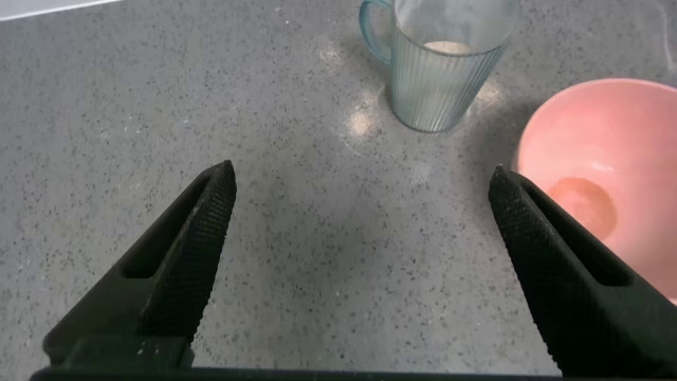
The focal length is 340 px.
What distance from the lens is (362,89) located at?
333mm

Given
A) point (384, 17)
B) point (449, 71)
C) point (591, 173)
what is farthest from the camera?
point (384, 17)

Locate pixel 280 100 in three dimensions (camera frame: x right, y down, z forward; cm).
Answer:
(-5.0, -8.8, 33.6)

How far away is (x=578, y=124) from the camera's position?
25.7 centimetres

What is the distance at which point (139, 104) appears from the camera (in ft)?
1.14

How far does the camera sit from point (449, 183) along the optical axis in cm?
29.2

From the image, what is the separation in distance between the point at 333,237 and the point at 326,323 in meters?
0.07

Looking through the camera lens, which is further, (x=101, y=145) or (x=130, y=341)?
(x=101, y=145)

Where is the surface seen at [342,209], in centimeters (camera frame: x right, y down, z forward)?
(0.9, 1.7, 29.2)

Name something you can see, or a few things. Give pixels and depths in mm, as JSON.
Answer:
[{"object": "cup", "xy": [441, 61], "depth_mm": 217}, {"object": "bowl", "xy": [607, 181], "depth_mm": 274}]

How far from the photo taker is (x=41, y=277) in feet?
0.95

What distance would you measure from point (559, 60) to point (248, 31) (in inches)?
12.50

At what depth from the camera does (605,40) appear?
32.8 cm

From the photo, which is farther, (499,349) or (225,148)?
(225,148)

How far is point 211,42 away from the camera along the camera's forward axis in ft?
1.22

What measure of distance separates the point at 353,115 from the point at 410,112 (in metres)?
0.06

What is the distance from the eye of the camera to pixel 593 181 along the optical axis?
0.906ft

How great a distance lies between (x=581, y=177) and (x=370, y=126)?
180 mm
